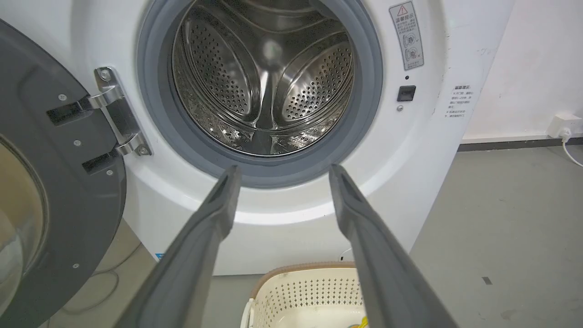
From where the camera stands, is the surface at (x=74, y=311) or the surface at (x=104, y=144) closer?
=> That would be the surface at (x=104, y=144).
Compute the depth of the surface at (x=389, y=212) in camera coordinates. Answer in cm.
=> 42.8 centimetres.
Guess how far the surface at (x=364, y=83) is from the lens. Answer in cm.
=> 30.3 centimetres, roughly.
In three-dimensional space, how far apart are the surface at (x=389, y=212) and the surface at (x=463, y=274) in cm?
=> I get 35.8 centimetres.
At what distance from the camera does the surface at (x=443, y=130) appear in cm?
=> About 32.5 centimetres.
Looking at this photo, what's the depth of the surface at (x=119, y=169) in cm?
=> About 32.7 centimetres from the camera.
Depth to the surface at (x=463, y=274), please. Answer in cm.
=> 56.3 centimetres from the camera.
